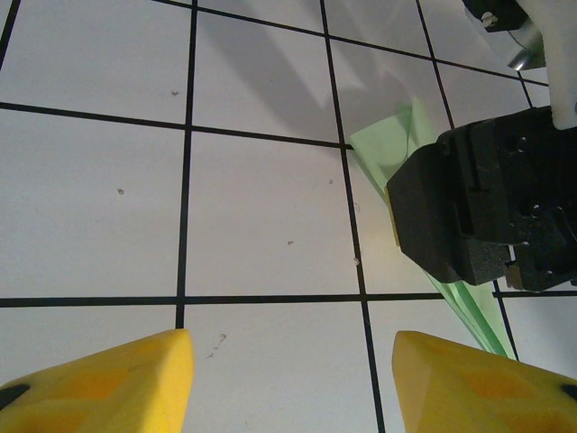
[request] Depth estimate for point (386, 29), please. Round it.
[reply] 30 cm
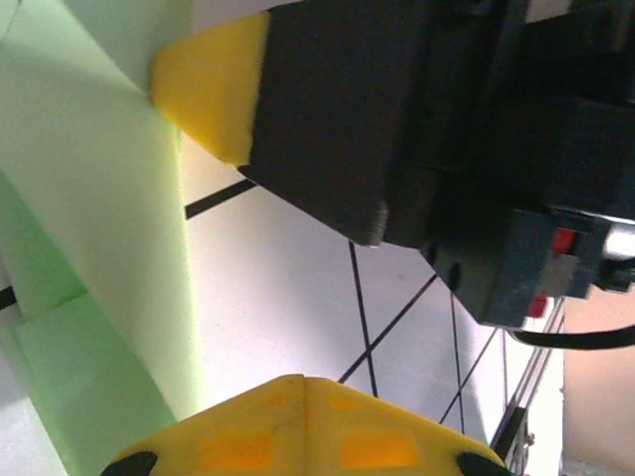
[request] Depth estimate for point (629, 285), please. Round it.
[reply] 14 cm
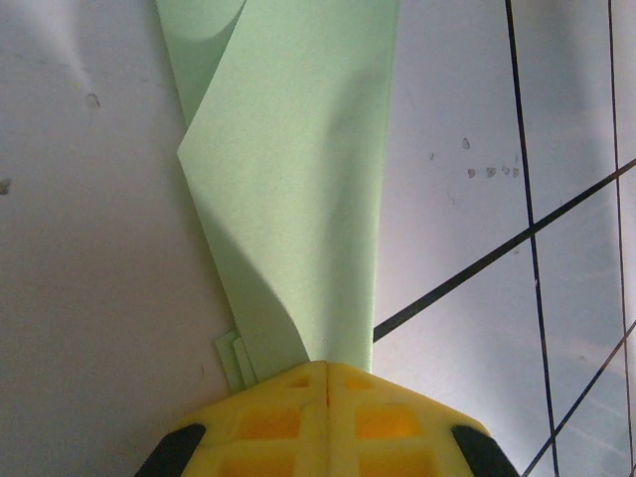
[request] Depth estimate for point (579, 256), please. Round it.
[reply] 19 cm
